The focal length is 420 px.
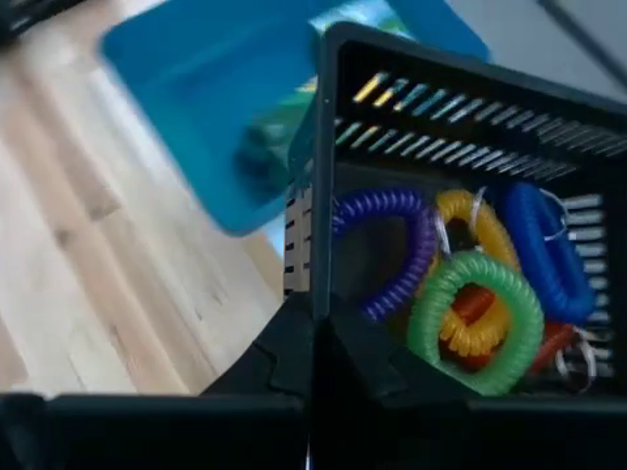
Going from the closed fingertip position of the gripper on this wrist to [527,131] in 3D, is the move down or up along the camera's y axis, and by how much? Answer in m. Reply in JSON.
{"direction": "up", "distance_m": 0.057}

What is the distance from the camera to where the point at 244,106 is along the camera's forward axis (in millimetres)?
382

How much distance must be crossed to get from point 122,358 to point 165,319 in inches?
2.35

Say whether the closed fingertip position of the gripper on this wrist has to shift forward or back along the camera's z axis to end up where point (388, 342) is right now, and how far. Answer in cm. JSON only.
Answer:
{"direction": "back", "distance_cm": 3.3}

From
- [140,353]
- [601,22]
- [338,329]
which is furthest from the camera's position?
[601,22]

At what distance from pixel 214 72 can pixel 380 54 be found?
30.8 centimetres

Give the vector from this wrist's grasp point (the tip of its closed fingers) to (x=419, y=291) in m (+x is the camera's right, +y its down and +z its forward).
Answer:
(0.038, 0.002, 0.051)

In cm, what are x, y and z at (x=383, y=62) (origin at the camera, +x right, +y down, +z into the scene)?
(1.9, -4.8, 12.0)

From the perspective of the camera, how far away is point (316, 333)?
8.7 centimetres

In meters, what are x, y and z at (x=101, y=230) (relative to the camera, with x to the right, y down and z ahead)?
(-0.245, -0.005, 0.470)

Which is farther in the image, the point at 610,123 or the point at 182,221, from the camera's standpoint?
the point at 182,221

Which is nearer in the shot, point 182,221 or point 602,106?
point 602,106

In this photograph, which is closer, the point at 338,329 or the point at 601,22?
the point at 338,329

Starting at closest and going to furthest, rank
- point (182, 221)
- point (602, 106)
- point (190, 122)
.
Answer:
point (602, 106) → point (190, 122) → point (182, 221)

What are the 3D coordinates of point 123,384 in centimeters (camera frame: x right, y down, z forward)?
(-20.0, 15.7, 42.8)

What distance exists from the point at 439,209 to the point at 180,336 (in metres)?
0.355

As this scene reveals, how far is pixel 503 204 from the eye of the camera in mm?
199

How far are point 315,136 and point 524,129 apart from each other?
97 mm

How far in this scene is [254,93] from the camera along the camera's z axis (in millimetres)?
386

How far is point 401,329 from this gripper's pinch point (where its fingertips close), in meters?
0.064

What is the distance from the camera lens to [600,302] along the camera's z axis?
0.676 feet

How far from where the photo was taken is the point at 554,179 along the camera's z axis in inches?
8.28

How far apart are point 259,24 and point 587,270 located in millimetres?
330

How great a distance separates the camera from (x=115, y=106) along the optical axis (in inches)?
20.30

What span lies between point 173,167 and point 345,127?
39.6 cm

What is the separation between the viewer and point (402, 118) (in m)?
0.150

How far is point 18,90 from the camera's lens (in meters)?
0.505
